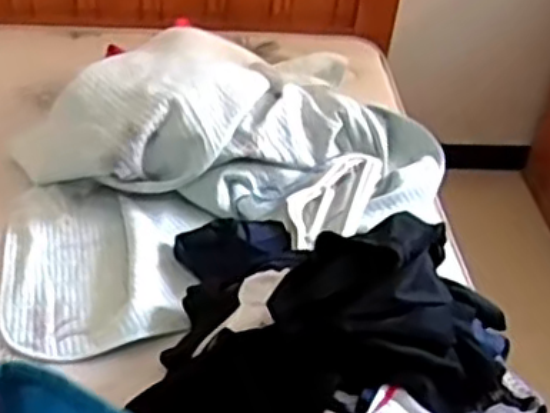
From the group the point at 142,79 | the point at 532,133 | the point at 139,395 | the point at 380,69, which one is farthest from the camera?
the point at 532,133

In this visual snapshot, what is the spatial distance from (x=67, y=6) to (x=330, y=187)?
3.298 ft

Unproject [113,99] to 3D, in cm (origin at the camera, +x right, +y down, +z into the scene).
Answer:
(-31.9, -21.2, 161.1)

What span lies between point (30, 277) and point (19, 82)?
0.780 m

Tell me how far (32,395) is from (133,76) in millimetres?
1386

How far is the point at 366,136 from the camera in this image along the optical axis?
179.8cm

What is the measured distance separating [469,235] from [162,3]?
1.264m

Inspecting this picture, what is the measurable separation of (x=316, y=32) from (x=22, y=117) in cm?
91.8

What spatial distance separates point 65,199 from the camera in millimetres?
1607

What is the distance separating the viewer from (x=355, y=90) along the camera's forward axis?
2.198 m

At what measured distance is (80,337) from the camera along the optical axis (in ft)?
4.411

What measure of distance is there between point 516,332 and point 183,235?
1.373 metres

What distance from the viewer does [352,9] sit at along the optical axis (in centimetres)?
231.7

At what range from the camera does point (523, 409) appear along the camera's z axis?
123.9 cm

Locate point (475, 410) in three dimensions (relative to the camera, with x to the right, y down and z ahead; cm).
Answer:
(30.3, 31.1, 125.9)

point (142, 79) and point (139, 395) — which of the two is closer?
point (139, 395)

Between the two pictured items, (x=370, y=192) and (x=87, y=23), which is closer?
(x=370, y=192)

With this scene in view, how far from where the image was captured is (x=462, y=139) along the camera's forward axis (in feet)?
9.214

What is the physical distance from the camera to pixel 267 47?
225.9cm

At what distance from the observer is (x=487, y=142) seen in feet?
8.931

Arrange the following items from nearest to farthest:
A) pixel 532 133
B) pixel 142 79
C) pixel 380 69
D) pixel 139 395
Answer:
pixel 139 395, pixel 142 79, pixel 380 69, pixel 532 133

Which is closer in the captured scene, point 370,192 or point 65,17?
point 370,192

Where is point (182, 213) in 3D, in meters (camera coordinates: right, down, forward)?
(-0.185, 0.014, 1.618)
